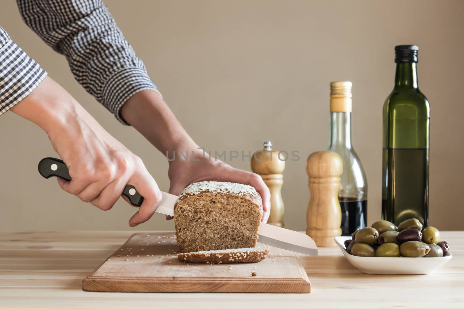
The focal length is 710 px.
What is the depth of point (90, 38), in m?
1.051
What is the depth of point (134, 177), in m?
0.825
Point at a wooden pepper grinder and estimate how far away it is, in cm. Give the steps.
Location: (324, 197)
Edges: (324, 151), (324, 246)
Span in the image = 246 − 151 = 95 px
True span ≈ 12.7 cm
Distance = focal length × true span ÷ span in the image = 710 × 12.7 ÷ 95 = 94.9 cm
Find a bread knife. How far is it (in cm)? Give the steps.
Location: (170, 201)
Edges: (40, 164), (316, 248)
Span in the image = √((316 − 40)² + (248 − 164)²) = 288 px
True span ≈ 35.4 cm
Distance = focal length × true span ÷ span in the image = 710 × 35.4 ÷ 288 = 87.3 cm
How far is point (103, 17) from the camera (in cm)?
106.6
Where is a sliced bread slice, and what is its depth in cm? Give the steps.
Location: (225, 255)
Edges: (177, 257), (268, 252)
Span in the image = √((268 − 177)² + (257 − 252)²) = 91 px
True span ≈ 10.5 cm
Distance = focal length × true span ÷ span in the image = 710 × 10.5 ÷ 91 = 81.9 cm
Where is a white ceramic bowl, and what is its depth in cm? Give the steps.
Location: (393, 263)
Edges: (344, 257), (449, 260)
Span in the image = √((449 − 344)² + (260 − 257)²) = 105 px
True span ≈ 11.5 cm
Distance = focal length × true span ÷ span in the image = 710 × 11.5 ÷ 105 = 77.8 cm
